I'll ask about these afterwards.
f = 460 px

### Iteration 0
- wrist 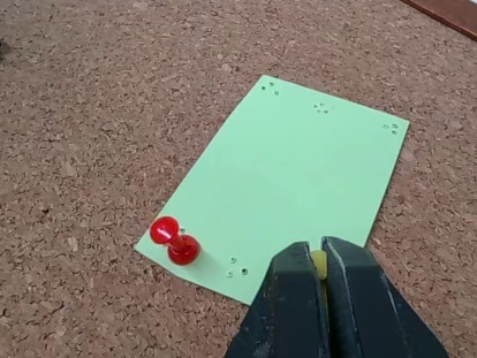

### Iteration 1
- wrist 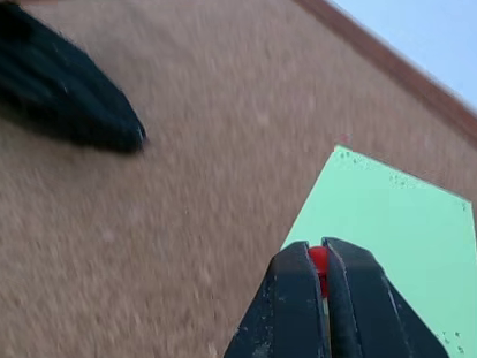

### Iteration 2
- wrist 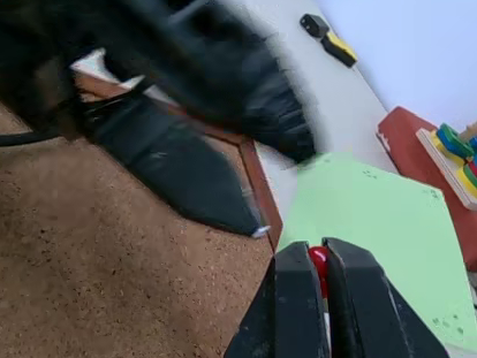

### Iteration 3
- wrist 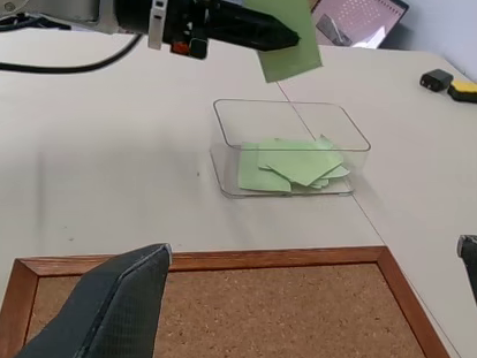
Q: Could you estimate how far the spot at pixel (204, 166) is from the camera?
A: 49.1 cm
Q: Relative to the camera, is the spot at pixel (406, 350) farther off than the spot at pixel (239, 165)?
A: no
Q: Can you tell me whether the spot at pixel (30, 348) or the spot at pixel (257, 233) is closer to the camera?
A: the spot at pixel (30, 348)
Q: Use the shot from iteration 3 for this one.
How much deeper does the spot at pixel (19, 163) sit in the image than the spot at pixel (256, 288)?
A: 10.8 cm
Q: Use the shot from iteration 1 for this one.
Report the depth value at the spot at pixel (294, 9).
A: 28.9 cm
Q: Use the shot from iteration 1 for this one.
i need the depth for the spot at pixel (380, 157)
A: 19.2 cm
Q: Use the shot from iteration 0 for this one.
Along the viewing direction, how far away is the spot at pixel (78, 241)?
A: 11.6 cm
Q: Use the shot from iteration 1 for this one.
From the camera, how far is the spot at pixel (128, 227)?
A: 15.5 cm
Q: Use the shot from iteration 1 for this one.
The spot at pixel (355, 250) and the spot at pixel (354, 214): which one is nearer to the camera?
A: the spot at pixel (355, 250)
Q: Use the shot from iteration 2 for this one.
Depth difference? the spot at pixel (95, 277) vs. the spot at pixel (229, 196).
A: 7.3 cm
